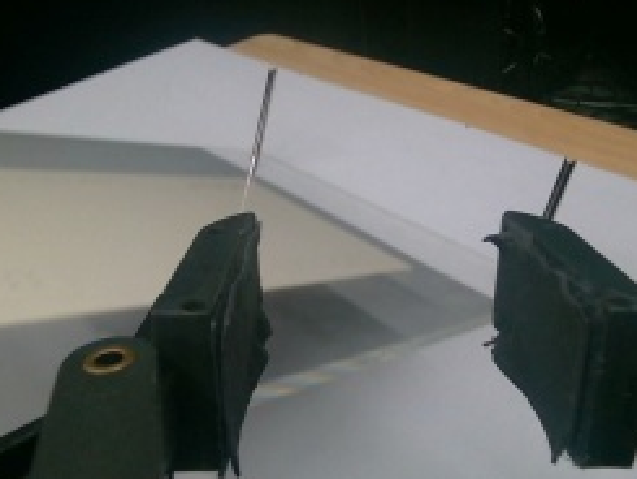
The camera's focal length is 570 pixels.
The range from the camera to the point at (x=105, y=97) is 56 centimetres.
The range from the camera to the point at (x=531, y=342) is 9 centimetres.
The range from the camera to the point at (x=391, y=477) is 22 centimetres.
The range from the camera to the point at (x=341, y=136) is 44 centimetres.
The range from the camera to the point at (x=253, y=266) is 9 centimetres.
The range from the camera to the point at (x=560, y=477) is 21 centimetres.
